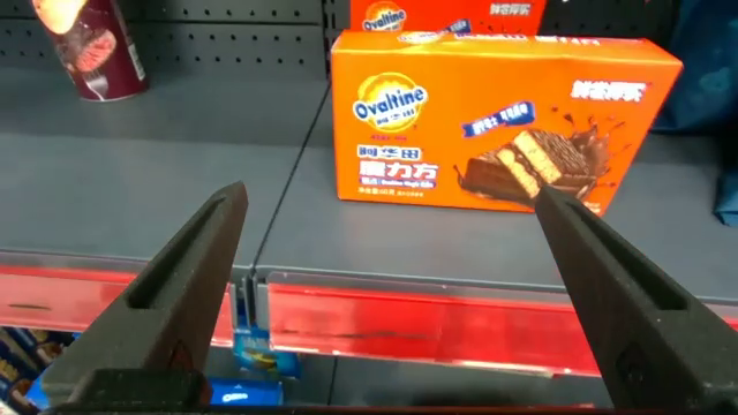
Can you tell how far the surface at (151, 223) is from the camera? 9.5 inches
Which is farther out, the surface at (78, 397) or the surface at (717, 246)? The surface at (717, 246)
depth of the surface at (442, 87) 7.7 inches
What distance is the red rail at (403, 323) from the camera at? 8.0 inches
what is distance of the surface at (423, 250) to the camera 8.7 inches
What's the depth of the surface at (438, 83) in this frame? 7.7 inches
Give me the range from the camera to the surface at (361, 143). 8.7 inches
